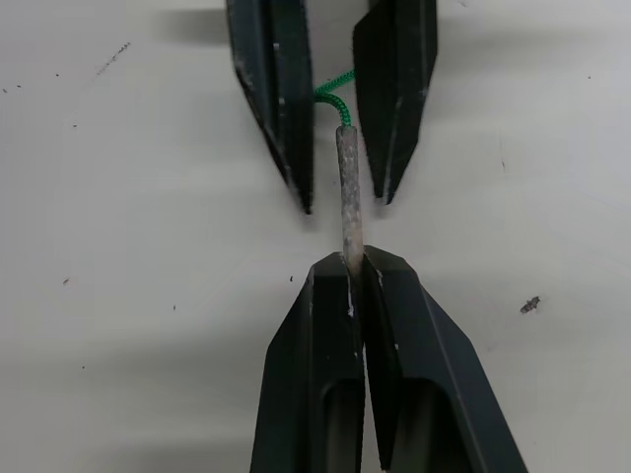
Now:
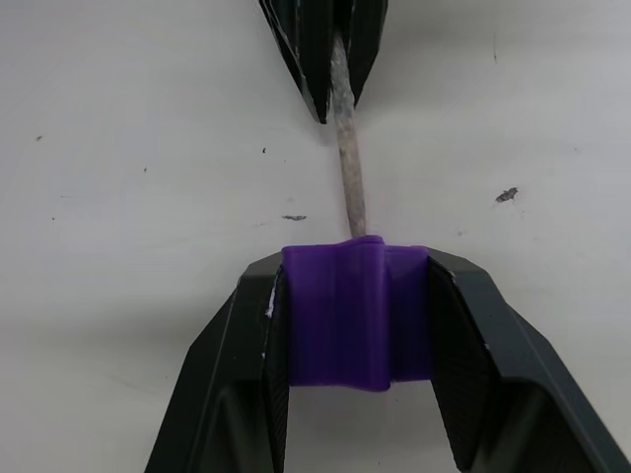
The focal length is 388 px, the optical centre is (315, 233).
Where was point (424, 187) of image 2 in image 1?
[450, 305]
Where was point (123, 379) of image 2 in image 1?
out of view
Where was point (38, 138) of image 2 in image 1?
[65, 281]
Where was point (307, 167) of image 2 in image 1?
hidden
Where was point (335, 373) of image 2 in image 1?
moved
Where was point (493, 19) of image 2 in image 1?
[497, 128]
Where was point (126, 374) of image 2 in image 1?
out of view
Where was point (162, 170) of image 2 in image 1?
[190, 307]
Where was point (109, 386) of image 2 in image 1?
out of view
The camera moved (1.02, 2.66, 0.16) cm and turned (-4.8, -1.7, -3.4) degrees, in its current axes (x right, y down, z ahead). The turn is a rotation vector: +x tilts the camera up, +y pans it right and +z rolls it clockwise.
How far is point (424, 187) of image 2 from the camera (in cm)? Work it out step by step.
Match in image 1: (450, 305)
Lens distortion: small
With the camera's turn undone = (450, 305) rotated by (4.8, 1.7, 3.4) degrees = (458, 281)
Parallax in y = 281 - 187 = 94 px
Pixels from centre = 281 - 233 = 48 px
Depth = (focal length * move down - pixels from centre * move ahead) / parallax = (388 * 2.66 - 48 * 0.16) / 94 = (1032.08 - 7.68) / 94 = 1024.4 / 94 = 10.9 cm
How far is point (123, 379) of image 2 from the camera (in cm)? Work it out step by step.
Match in image 1: out of view, so can't triangulate
Depth ~ 9.3 cm
